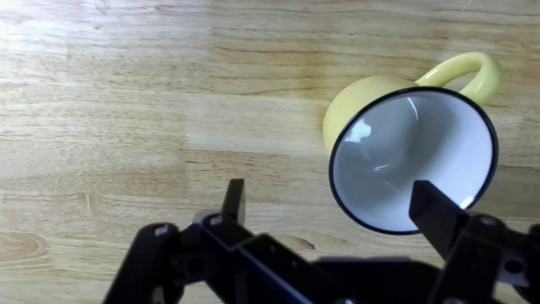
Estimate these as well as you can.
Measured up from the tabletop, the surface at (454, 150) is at six centimetres.
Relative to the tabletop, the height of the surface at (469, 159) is seven centimetres.
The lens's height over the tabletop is twenty-six centimetres.
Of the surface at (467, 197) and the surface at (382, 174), the surface at (382, 174) is lower.
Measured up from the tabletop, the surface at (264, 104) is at zero centimetres.
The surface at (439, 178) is five centimetres above the tabletop.
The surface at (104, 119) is zero centimetres above the tabletop.
